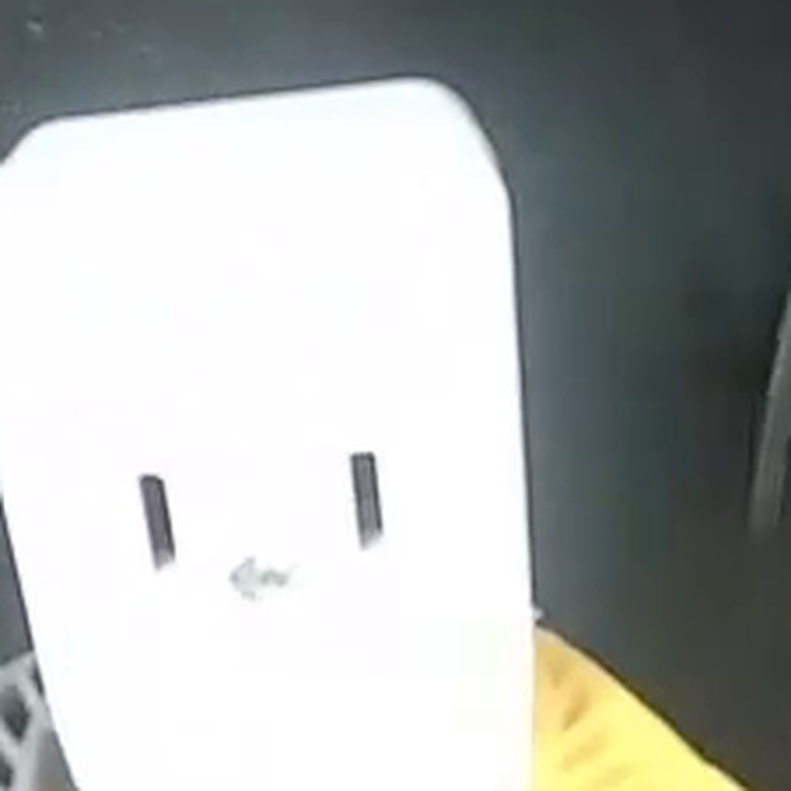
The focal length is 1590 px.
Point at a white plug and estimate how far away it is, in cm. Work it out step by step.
Position in the image: (239, 309)
Opposite edges: (20, 563), (523, 503)
Size in the image = √((523 - 20)² + (563 - 503)²) = 507 px
True size ≈ 3.4 cm
Distance = focal length · true size / size in the image = 1590 · 3.4 / 507 = 10.7 cm
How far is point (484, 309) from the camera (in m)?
0.099
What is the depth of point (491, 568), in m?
0.106
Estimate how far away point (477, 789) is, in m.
0.113
